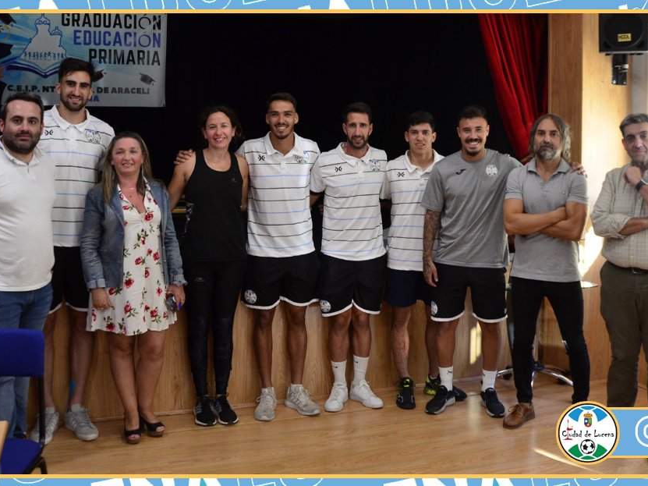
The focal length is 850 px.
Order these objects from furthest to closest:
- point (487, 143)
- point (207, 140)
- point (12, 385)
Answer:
point (487, 143)
point (207, 140)
point (12, 385)

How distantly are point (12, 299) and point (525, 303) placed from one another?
2.13 m

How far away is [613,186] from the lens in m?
3.42

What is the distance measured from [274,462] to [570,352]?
1389 mm

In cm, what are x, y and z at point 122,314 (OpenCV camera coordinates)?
(-84, 30, 354)

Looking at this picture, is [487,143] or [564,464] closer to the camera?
[564,464]

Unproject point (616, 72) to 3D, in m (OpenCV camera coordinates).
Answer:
(1.51, -0.88, 4.35)

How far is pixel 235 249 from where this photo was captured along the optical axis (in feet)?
12.4

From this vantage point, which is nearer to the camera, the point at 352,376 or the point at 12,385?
the point at 12,385

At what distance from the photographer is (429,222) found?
394 cm

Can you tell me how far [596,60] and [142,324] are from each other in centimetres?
271

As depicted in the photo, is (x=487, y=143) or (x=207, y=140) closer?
(x=207, y=140)

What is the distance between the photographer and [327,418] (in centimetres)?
404

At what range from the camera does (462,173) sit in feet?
12.7

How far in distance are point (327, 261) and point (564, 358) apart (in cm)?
159

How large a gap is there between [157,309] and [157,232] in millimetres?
326

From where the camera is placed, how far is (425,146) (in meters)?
3.99

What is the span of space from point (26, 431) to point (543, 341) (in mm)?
2801

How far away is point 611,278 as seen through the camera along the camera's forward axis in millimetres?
3491

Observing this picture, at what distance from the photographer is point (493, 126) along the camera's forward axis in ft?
19.7

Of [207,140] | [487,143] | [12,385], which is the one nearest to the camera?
[12,385]

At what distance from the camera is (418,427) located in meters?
3.91

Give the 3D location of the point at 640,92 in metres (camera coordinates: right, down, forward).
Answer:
(1.63, -0.78, 4.36)
